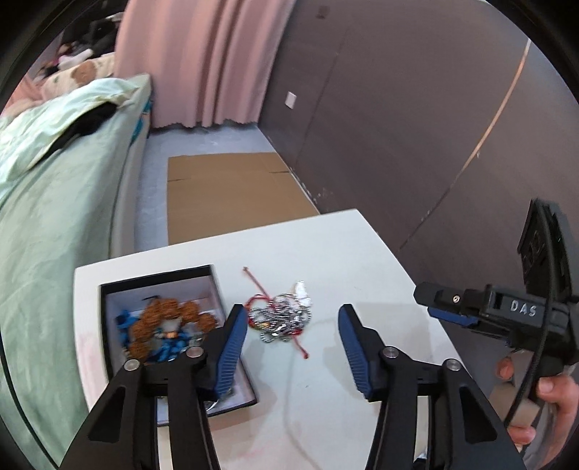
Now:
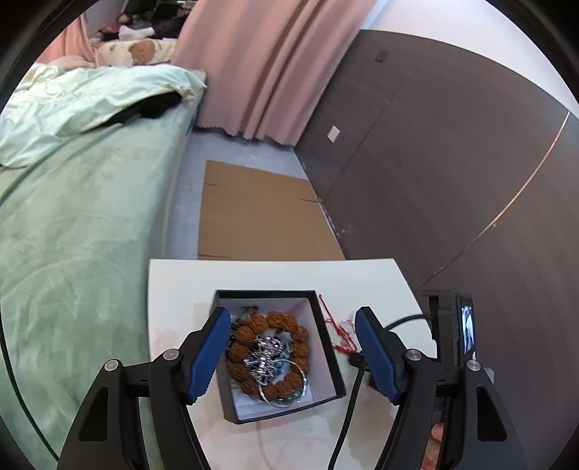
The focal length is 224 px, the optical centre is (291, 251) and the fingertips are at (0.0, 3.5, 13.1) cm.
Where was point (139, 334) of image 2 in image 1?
[72, 343]
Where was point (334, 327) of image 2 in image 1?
[268, 303]
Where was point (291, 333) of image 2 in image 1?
[196, 323]
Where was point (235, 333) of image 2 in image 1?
[132, 329]
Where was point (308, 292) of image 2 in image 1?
[202, 268]
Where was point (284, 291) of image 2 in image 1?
[174, 272]
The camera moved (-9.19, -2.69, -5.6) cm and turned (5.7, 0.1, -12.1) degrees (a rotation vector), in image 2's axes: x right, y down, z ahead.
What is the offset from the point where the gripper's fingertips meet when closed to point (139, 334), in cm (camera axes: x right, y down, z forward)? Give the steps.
Same point in image 1: (72, 343)
Lens distortion: too large to triangulate
Depth ≈ 18.0 cm
Right of the camera ≈ -15.7 cm
Down from the camera ≈ 8.6 cm
From the fingertips = (right, down, depth) - fingertips = (-15.7, 8.6, 18.0) - (0.0, 3.5, 13.1) = (-15.7, 5.1, 4.9) cm
Is that point where the fingertips would close? no
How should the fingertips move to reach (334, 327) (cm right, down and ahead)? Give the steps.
Same point in image 1: (268, 303)
Lens distortion: small
Corrected for the turn = (268, 303) rotated by (-5.7, -0.1, 12.1) degrees = (254, 321)
Parallax in x = 254 - 334 = -80 px
Pixels from centre = 254 - 291 = -37 px
Depth = (focal length × move right - pixels from centre × move ahead) / parallax = (224 × (-9.19) - (-37) × (-5.6)) / (-80) = (-2058.56 - 207.2) / (-80) = -2265.76 / (-80) = 28.3 cm
Right of the camera ≈ 5.8 cm
Down from the camera ≈ 10.2 cm
From the fingertips = (right, down, depth) - fingertips = (5.8, 10.2, 28.3) - (0.0, 3.5, 13.1) = (5.8, 6.7, 15.2) cm
Is that point where the fingertips would close? no
